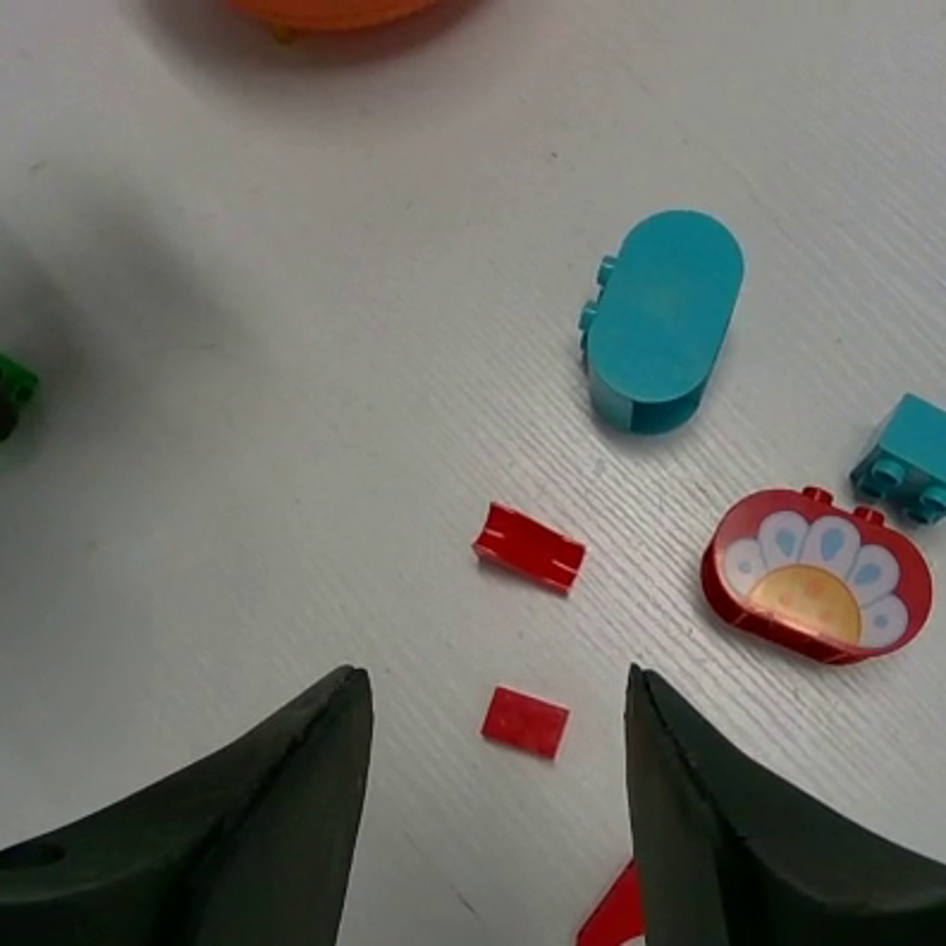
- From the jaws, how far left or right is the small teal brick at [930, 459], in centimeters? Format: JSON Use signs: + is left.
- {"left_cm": -11.9}
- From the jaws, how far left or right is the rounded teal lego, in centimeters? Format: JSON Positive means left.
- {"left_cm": -4.1}
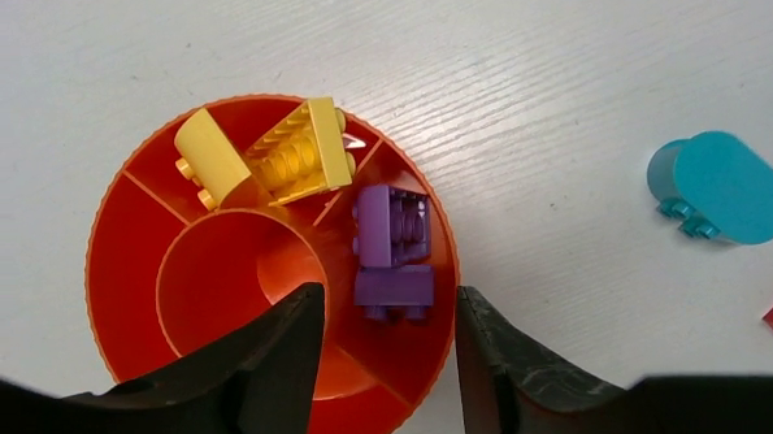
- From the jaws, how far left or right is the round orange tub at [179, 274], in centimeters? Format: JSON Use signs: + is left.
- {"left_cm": 7.6}
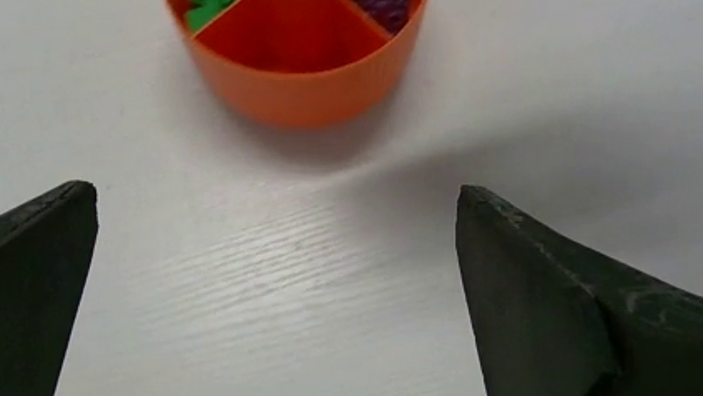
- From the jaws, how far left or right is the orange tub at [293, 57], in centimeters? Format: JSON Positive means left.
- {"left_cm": -0.2}
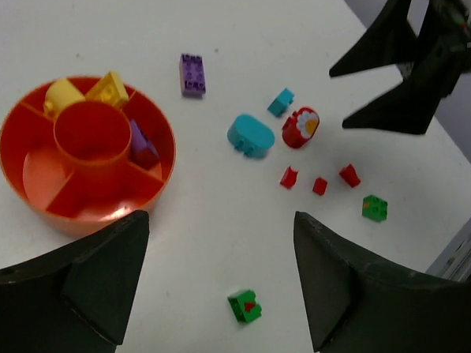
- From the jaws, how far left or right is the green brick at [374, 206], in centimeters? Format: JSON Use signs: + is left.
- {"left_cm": -22.5}
